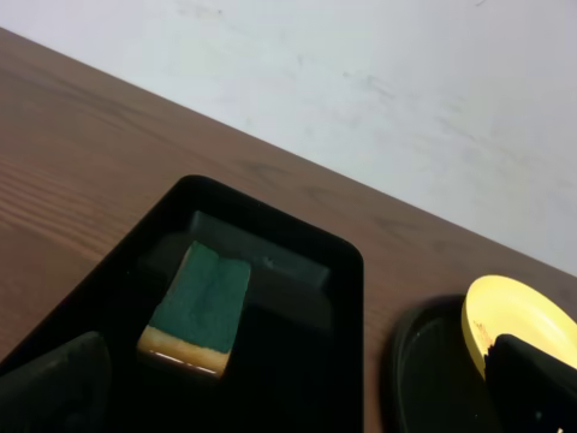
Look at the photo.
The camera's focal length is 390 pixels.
<question>distance from camera to the spot at (65,21)?
A. 78.5 cm B. 50.4 cm</question>
<answer>B. 50.4 cm</answer>
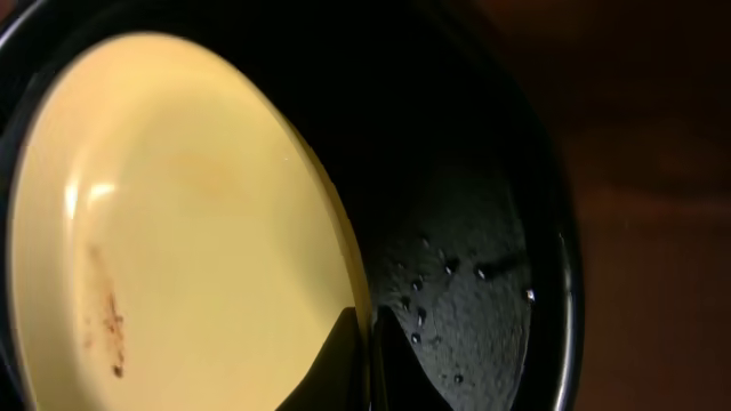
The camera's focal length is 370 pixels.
<question>distance from camera to the spot at (439,240)?
A. 17.3 cm B. 34.8 cm</question>
<answer>A. 17.3 cm</answer>
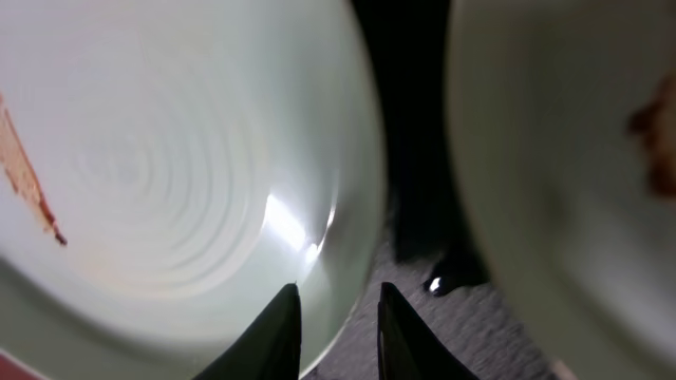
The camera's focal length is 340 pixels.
<question>distance from camera to the spot at (453,340)?
A. 50.3 cm B. 23.4 cm C. 10.9 cm</question>
<answer>C. 10.9 cm</answer>
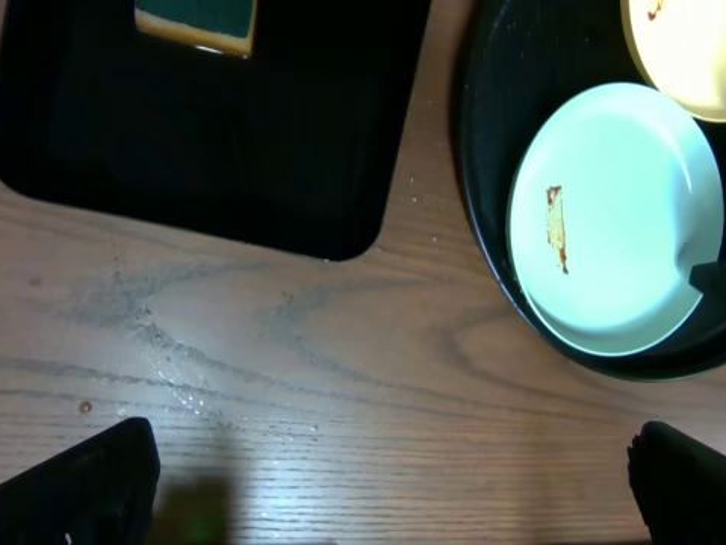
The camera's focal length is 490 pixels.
<question>distance from camera to the spot at (508,312)?
A. 68.8 cm B. 140.6 cm C. 33.7 cm D. 287.2 cm</question>
<answer>C. 33.7 cm</answer>
